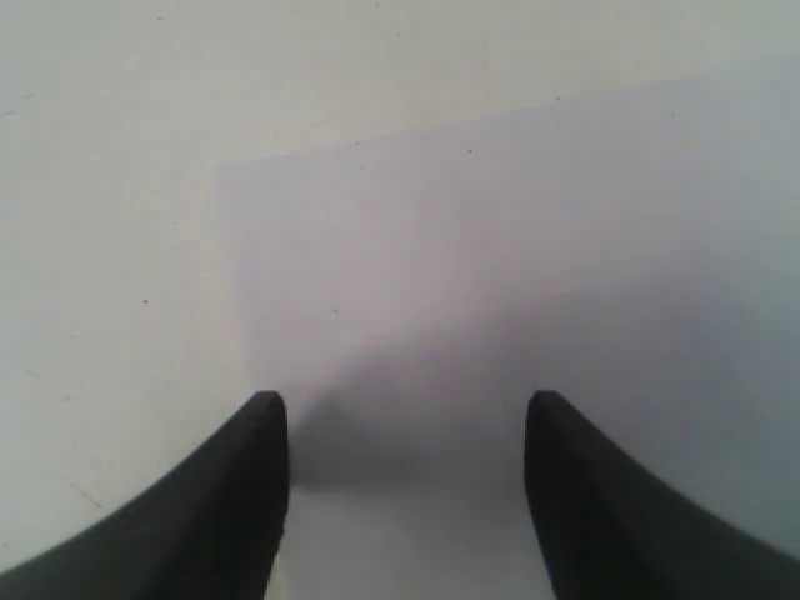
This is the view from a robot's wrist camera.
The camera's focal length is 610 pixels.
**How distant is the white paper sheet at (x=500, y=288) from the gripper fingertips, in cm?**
4.0

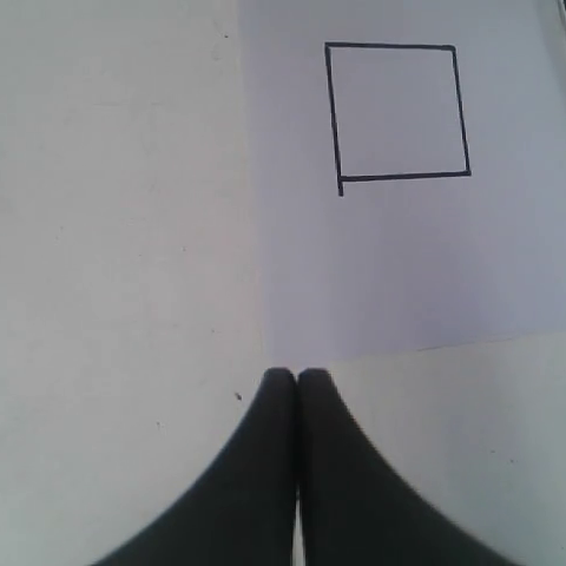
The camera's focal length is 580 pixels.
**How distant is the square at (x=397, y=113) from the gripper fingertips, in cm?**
24.9

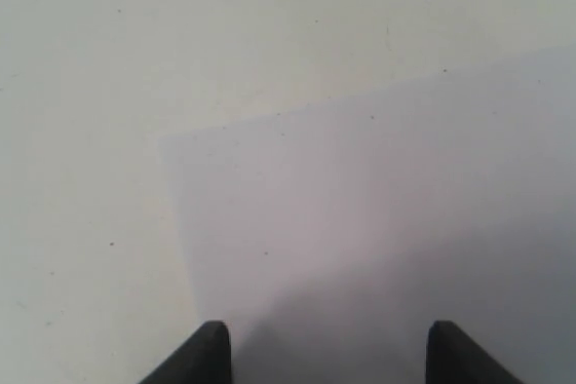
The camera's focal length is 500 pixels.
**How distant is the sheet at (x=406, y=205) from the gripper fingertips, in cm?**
4.7

